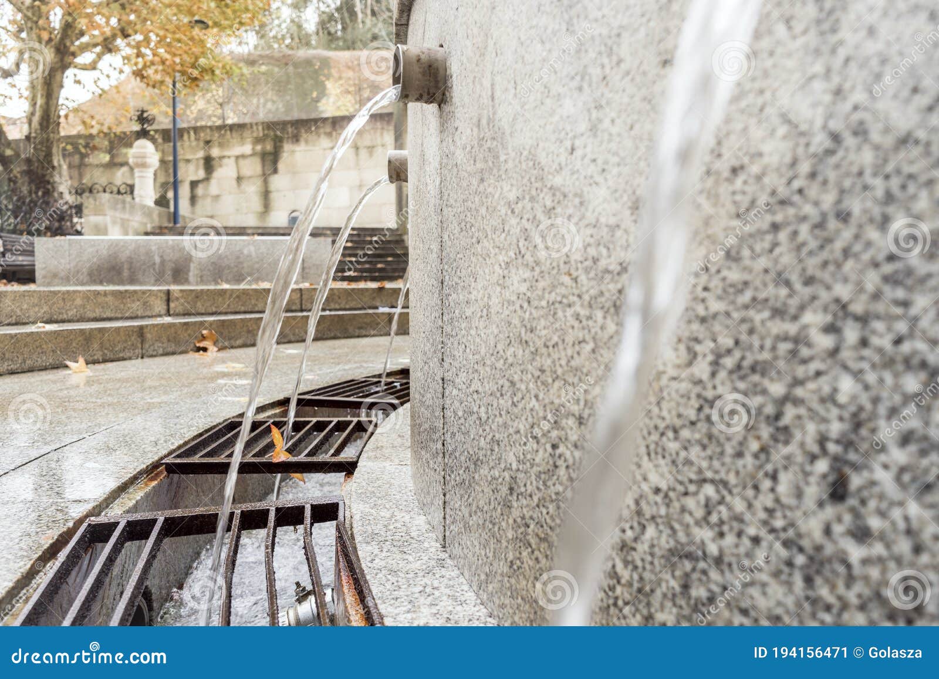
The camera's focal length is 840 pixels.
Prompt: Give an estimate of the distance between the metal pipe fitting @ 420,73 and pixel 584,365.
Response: approx. 16.9 in

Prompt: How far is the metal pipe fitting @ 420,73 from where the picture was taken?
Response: approx. 35.4 in

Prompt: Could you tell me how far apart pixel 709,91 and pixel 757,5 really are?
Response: approx. 2.3 in

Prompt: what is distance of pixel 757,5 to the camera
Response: approx. 20.9 in

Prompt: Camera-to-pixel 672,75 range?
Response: approx. 22.2 in

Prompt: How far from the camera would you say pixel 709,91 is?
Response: approx. 21.5 in

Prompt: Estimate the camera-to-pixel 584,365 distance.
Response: approx. 24.8 in

